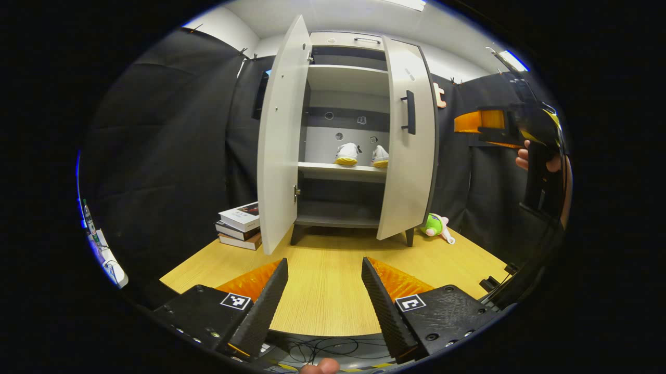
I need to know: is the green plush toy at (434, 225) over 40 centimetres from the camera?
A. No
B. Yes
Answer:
B
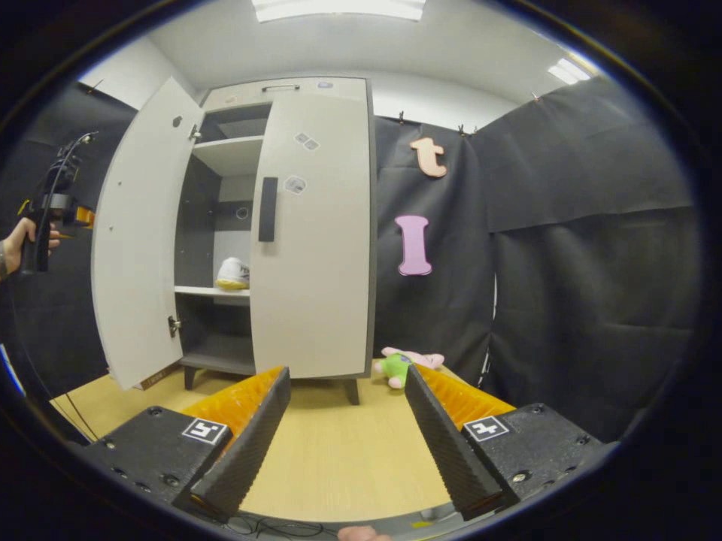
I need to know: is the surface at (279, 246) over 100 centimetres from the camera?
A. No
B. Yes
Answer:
A
